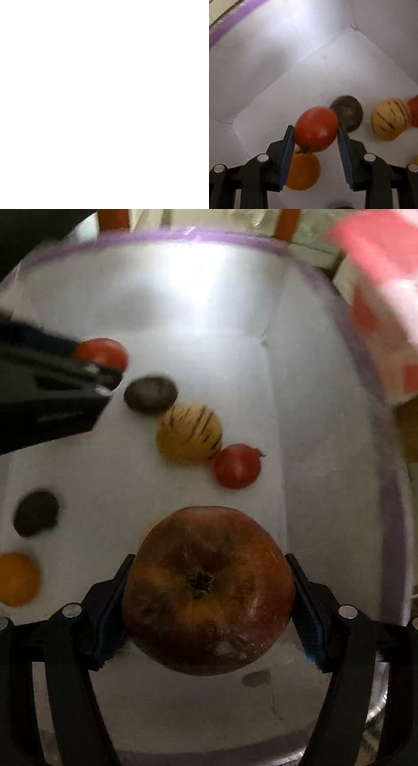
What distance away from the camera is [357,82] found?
18.2cm

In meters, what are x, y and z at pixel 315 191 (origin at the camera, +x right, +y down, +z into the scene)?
(0.001, 0.102, 0.156)

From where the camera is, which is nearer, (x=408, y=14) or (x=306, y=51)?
(x=408, y=14)

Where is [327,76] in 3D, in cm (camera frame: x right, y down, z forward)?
(1.8, -3.5, 18.9)

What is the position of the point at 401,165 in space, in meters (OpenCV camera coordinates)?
(0.106, 0.077, 0.149)

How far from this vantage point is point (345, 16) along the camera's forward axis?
178 millimetres

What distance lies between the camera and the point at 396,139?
159 mm

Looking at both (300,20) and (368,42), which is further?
(368,42)

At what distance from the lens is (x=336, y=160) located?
0.533 feet

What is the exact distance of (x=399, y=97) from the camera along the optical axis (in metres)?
0.17

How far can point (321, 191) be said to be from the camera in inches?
6.09

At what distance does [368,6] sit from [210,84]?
0.658 ft

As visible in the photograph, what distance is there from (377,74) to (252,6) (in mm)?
165

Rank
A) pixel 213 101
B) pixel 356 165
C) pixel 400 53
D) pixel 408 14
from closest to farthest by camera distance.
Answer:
pixel 356 165 < pixel 408 14 < pixel 213 101 < pixel 400 53

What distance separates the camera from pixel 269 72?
178mm

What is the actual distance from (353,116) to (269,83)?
115 millimetres

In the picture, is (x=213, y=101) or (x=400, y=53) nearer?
(x=213, y=101)

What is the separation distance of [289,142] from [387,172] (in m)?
0.06

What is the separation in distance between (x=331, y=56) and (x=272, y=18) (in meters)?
0.10

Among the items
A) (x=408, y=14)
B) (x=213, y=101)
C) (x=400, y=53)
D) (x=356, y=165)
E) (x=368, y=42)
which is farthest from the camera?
(x=368, y=42)

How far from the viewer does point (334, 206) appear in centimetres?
14.8

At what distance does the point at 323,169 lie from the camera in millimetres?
162

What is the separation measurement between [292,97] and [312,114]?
8.5 cm
